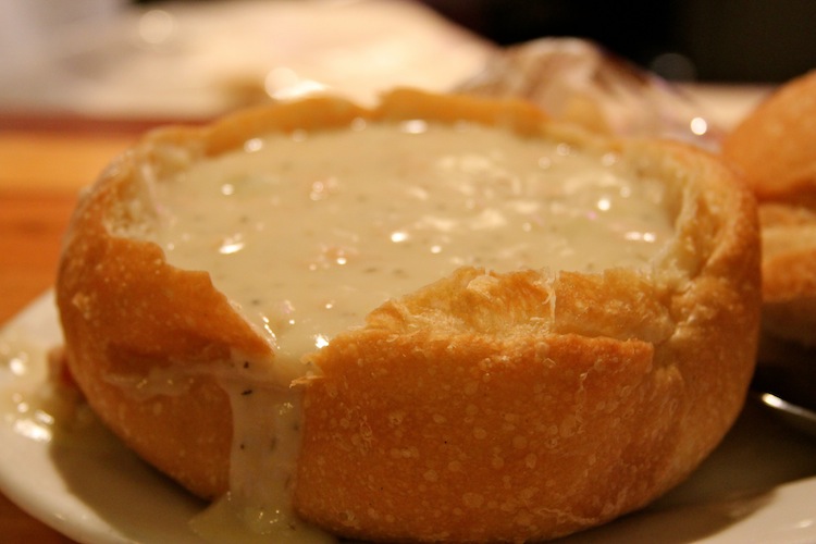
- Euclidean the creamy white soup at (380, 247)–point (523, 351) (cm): 5.2
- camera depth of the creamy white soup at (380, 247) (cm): 29.3
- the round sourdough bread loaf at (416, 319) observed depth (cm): 26.0
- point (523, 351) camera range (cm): 25.4
